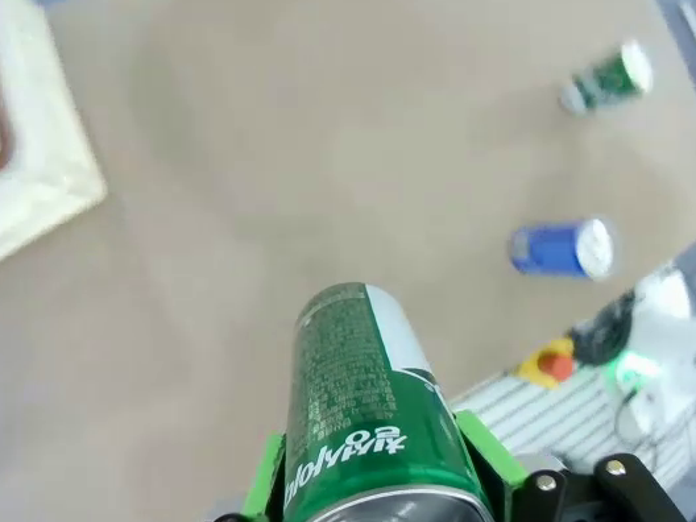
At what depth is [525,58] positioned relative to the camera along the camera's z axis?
521 mm

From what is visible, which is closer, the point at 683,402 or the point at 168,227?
the point at 168,227

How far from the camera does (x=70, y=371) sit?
17.16 inches

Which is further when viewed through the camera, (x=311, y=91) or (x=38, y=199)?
(x=311, y=91)

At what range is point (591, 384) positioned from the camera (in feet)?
2.279

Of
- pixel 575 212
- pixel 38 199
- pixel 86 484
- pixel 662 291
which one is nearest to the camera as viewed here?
pixel 38 199

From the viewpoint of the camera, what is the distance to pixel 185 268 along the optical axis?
0.458m

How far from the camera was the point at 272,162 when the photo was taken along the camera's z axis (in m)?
0.471

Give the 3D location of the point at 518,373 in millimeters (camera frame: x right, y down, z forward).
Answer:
(243, 157, 630)

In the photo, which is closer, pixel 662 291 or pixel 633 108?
pixel 633 108

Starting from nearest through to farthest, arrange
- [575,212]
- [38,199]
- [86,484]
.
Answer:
[38,199] → [86,484] → [575,212]

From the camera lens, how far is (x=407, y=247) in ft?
1.635

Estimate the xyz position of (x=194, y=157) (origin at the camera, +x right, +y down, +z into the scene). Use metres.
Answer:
(-0.154, -0.106, 0.457)

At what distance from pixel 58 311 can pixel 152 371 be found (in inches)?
4.73

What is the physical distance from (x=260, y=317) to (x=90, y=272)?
0.606ft

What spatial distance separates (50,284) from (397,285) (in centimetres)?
36.9

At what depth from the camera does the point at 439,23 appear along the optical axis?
1.643 feet

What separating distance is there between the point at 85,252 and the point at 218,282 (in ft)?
0.478

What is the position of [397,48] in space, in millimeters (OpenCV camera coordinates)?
(54, -237, 492)

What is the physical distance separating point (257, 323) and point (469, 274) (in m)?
0.234

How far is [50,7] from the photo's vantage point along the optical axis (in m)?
0.415

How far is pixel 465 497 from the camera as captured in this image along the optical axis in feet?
0.310

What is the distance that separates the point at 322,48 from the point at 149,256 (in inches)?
11.11
